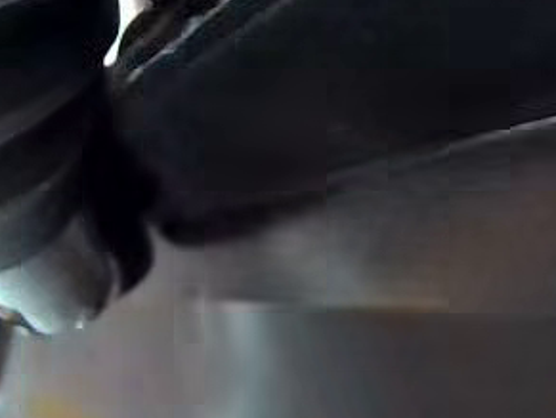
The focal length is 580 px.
depth margin the spot at (299,376) over the spot at (384,31) (inches): 1.0
Distance (the spot at (432,16), the spot at (457,226)) (inches): 1.1
the spot at (432,16) z-depth (inches): 2.8
the spot at (505,289)–the spot at (299,376) distance (inches): 1.4
the spot at (505,289) distance from viewpoint (inches): 3.1
